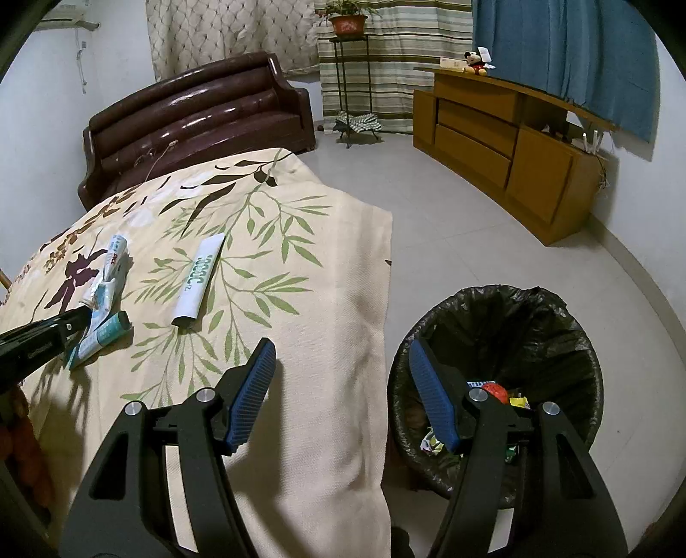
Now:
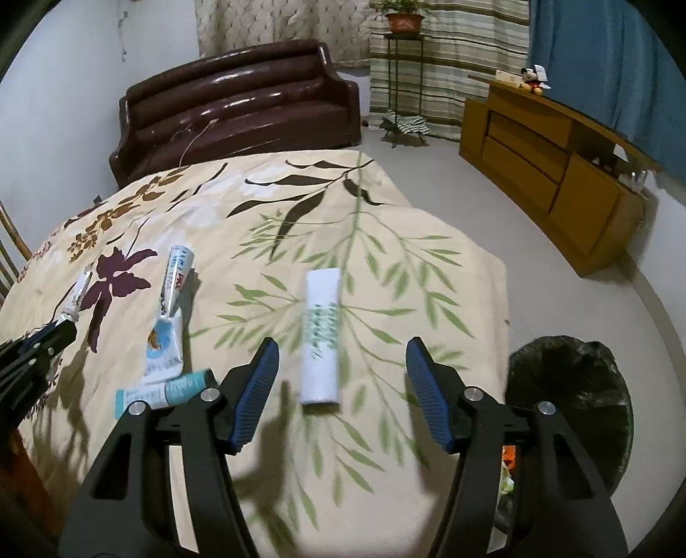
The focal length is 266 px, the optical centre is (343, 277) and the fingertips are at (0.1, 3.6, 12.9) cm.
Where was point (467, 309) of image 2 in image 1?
[322, 246]
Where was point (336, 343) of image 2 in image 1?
[204, 279]
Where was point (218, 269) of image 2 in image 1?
[146, 251]
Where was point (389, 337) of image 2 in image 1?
[248, 273]
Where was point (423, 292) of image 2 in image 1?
[283, 237]
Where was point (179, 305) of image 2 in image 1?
[115, 276]
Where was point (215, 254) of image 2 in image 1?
[147, 242]
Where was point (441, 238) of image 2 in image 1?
[316, 198]
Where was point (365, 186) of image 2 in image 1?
[273, 174]
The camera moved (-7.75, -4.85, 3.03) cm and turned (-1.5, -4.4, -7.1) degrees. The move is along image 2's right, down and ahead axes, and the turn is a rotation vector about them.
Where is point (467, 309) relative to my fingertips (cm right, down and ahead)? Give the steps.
Same point in image 1: (322, 246)
Lens distortion: too large to triangulate
Estimated depth ~ 15.7 cm
Right of the camera ~ 8.0 cm
Down from the camera ~ 2.1 cm
Offset = (right, down, depth) - fingertips = (8.0, 2.1, 15.7) - (0.1, 3.6, 12.9) = (7.9, -1.5, 2.8) cm
If I closed now, would that point be between the fingertips? no
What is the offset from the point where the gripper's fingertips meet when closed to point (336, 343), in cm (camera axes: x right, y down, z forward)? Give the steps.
Same point in image 1: (204, 279)
Lens distortion: too large to triangulate
Estimated depth ~ 14.0 cm
Right of the camera = (x - centre x) * depth / focal length = (336 - 343) * 14.0 / 266 = -0.4 cm
Down from the camera = (y - centre y) * depth / focal length = (343 - 277) * 14.0 / 266 = 3.5 cm
Offset = (right, down, depth) - fingertips = (-0.4, 3.5, 14.0) - (0.1, 3.6, 12.9) = (-0.5, -0.1, 1.1) cm
If I closed now, would that point be between the fingertips? maybe
